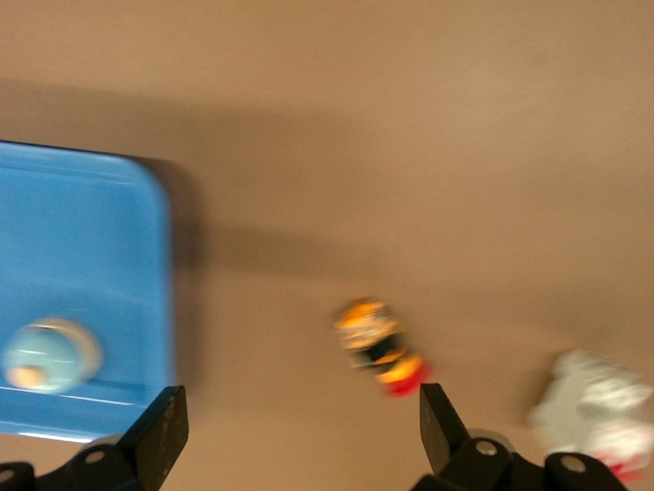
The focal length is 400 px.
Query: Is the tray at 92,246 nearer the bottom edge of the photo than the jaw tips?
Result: No.
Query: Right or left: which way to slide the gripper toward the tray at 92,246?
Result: Left.
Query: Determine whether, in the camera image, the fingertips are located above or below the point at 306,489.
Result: Above.
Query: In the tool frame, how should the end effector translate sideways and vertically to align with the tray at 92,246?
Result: 18.4 cm to the left / 4.2 cm up.
